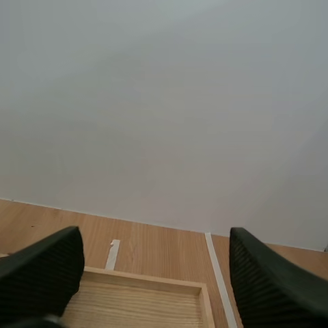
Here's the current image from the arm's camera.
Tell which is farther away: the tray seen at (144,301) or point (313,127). Point (313,127), by depth.
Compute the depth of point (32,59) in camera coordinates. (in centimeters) Close to 39.3 cm.
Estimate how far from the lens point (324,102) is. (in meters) 0.415 m, roughly.
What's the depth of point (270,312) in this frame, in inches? It's 2.7 in away.
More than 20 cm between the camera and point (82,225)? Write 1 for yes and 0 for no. 1
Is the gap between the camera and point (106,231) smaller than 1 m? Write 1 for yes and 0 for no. 1
